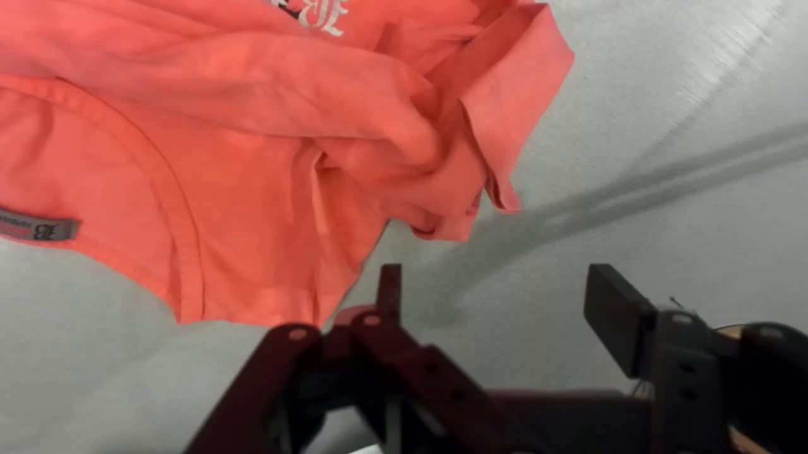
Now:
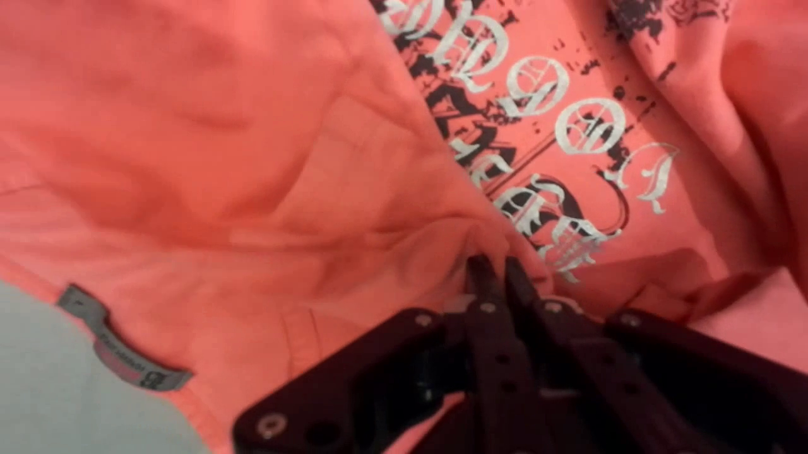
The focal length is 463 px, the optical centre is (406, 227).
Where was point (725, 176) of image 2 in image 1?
out of view
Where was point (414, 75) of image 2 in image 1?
out of view
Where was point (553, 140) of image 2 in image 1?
out of view
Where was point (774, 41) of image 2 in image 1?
out of view
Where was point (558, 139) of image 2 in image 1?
out of view
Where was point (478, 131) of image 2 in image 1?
out of view
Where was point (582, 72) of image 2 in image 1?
out of view
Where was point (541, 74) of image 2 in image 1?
out of view
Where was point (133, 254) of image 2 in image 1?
out of view
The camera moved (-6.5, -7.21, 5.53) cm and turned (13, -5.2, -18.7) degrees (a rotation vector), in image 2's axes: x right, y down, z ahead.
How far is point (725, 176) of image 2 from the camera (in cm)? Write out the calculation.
Match in image 1: out of view, so can't triangulate
Estimated depth: about 18.2 cm
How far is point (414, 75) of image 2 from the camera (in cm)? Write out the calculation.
Match in image 1: out of view, so can't triangulate
Estimated depth: about 17.2 cm
